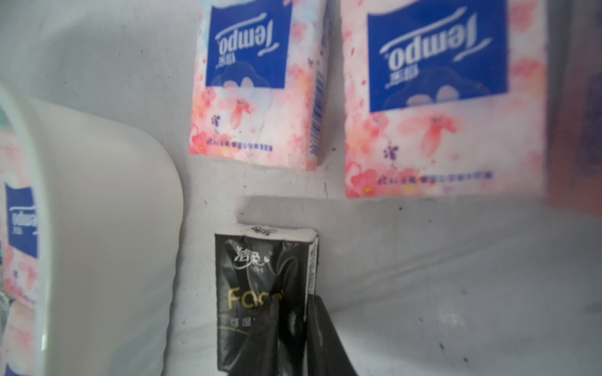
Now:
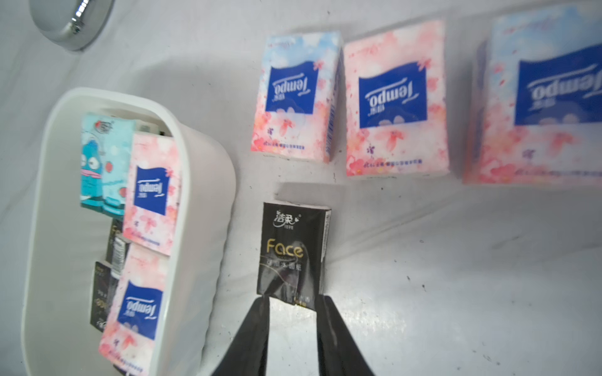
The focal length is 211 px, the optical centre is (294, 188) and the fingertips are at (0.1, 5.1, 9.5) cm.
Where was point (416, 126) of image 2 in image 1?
[483, 105]
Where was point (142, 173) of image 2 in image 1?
[13, 195]
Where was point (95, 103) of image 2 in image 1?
out of view
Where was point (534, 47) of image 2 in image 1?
out of view
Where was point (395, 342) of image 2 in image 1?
out of view
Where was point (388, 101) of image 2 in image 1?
[425, 59]
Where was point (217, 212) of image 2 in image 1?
[154, 242]
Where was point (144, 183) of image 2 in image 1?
[17, 212]
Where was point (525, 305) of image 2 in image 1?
out of view
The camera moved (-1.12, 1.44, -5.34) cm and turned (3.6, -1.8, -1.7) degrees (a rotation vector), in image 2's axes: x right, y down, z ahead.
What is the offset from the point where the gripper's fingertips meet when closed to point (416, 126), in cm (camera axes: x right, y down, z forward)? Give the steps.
Match in image 1: (483, 105)
Lens distortion: small
Without the rotation = (483, 105) rotated by (-3.6, 1.8, 1.7) degrees = (493, 124)
Parallax in x = 493 - 416 = 77 px
Pixels from centre = 493 - 294 = 199 px
Depth = (focal length · move right - pixels from centre · move ahead) / parallax = (211 · (-1.12) - 199 · (-5.34)) / 77 = (-236.32 - (-1062.66)) / 77 = 826.34 / 77 = 10.7 cm
Right of the camera ≈ 6.2 cm
Down from the camera ≈ -2.9 cm
Offset = (right, down, depth) - fingertips = (6.2, -2.9, 10.7) - (0.1, 5.1, 9.5) = (6.1, -8.0, 1.2) cm
Would closing now pinch that exact spot? no
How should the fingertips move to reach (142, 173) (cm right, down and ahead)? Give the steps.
Match in image 1: (13, 195)
Lens distortion: small
Without the rotation = (13, 195) rotated by (-3.6, 1.8, 1.7) degrees = (30, 200)
Parallax in x = 30 - 142 = -112 px
Pixels from centre = 30 - 294 = -264 px
Depth = (focal length · move right - pixels from centre · move ahead) / parallax = (211 · (-1.12) - (-264) · (-5.34)) / (-112) = (-236.32 - 1409.76) / (-112) = -1646.08 / (-112) = 14.7 cm
Right of the camera = (x - centre x) · depth / focal length = (142 - 294) · 14.7 / 211 = -10.6 cm
Down from the camera = (y - centre y) · depth / focal length = (173 - 188) · 14.7 / 211 = -1.0 cm
Offset = (right, down, depth) - fingertips = (-10.6, -1.0, 14.7) - (0.1, 5.1, 9.5) = (-10.7, -6.1, 5.2) cm
Would closing now pinch that exact spot? no
